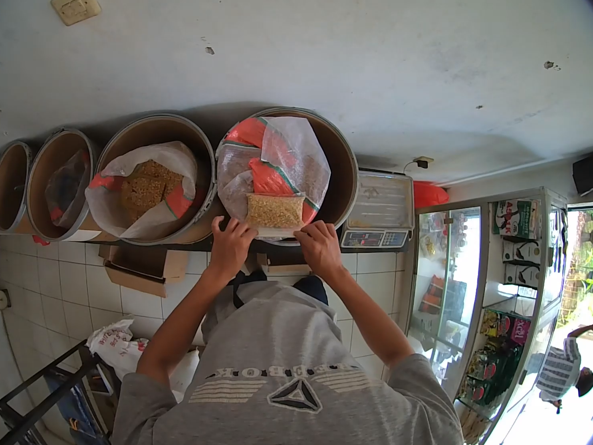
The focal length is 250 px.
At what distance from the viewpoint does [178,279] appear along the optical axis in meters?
1.17

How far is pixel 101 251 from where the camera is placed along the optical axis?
40.53 inches

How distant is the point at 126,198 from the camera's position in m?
0.66

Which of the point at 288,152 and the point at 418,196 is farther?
the point at 418,196

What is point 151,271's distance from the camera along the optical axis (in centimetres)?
106.0

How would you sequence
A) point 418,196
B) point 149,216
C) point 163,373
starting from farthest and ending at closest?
point 418,196
point 149,216
point 163,373

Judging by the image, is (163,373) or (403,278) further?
(403,278)

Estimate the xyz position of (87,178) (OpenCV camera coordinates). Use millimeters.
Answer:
(-695, -150, 590)

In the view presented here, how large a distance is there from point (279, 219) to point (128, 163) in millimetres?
425

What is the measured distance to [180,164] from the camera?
0.53 metres

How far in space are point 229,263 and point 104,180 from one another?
43.4 cm

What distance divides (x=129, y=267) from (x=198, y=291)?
35.69 inches

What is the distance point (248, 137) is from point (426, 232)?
126.7 cm

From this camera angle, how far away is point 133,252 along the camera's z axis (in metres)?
1.02

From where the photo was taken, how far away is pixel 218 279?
1.515 feet

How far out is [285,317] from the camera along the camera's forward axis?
389 millimetres

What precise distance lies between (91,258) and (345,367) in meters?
1.62

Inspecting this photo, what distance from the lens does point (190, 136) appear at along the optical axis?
1.957 feet

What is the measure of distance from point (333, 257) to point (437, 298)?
1.34 m

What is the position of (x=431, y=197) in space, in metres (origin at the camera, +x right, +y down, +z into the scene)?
(0.883, -0.162, 1.431)

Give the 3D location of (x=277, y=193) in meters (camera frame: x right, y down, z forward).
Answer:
(-0.045, -0.070, 0.590)

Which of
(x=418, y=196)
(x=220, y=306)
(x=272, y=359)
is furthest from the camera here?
(x=418, y=196)

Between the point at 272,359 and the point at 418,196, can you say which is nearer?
the point at 272,359
